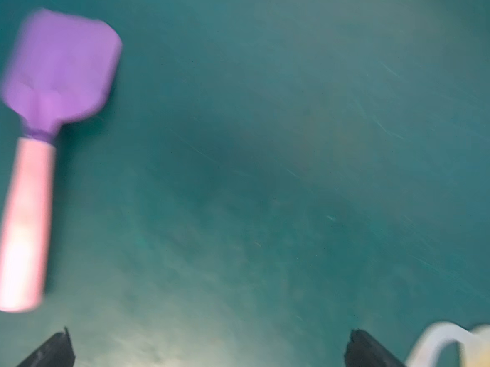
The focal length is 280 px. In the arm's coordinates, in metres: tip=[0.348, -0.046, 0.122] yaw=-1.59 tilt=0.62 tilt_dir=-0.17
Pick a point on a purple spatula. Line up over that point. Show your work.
Purple spatula: pixel (60, 73)
Going straight down, the gripper lands at: (187, 282)
Gap right in the picture ~ -0.098 m
Gap up in the picture ~ 0.144 m
Picture right, in the arm's axes = (cos(yaw), sin(yaw)) = (cos(-1.59), sin(-1.59)) = (-0.019, -1.000)
Picture up, in the arm's axes = (-sin(yaw), cos(yaw)) = (1.000, -0.019)
Move = gap right * picture right + gap up * picture up = -0.098 * (-0.019, -1.000) + 0.144 * (1.000, -0.019) = (0.146, 0.095) m
Target = tip + move = (0.348, -0.046) + (0.146, 0.095) = (0.494, 0.049) m
Length of the move = sqrt(0.146**2 + 0.095**2) = 0.174 m
Lined up before the move (within 0.02 m)? 0.174 >= 0.02, so no
